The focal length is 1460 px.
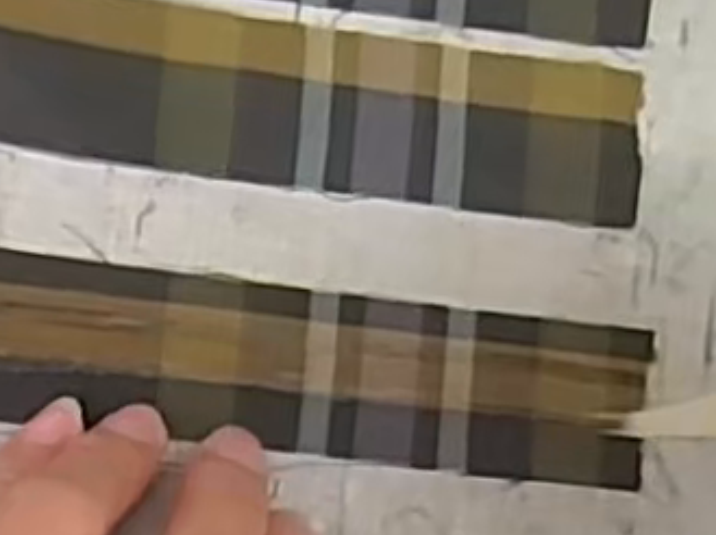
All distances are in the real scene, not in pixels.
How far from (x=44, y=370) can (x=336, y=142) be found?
71 millimetres

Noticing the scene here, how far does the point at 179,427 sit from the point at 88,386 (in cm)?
1.9

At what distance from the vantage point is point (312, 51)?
28.2cm

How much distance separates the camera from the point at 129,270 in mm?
271

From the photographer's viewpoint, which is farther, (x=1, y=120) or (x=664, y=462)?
(x=664, y=462)

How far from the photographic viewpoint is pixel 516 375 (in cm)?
28.8

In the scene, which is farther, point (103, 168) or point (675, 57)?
point (675, 57)

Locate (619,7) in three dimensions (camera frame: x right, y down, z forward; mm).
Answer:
(52, -52, 300)

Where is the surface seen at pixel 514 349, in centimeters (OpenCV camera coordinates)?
(3.0, 1.6, 28.9)

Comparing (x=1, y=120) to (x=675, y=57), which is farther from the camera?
(x=675, y=57)

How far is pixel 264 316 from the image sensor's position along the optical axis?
27.7 cm

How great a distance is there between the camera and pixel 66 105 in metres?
0.268

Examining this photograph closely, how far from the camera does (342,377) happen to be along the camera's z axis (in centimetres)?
27.9

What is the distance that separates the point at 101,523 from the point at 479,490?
8.7cm

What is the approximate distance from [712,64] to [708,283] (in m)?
0.045

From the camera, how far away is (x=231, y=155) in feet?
0.908

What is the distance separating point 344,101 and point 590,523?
0.096 metres

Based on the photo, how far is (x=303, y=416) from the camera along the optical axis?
0.909 ft

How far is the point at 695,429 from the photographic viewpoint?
0.295 meters

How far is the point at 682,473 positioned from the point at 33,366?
12.9 cm

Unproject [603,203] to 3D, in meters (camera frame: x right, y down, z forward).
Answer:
(0.048, -0.012, 0.294)
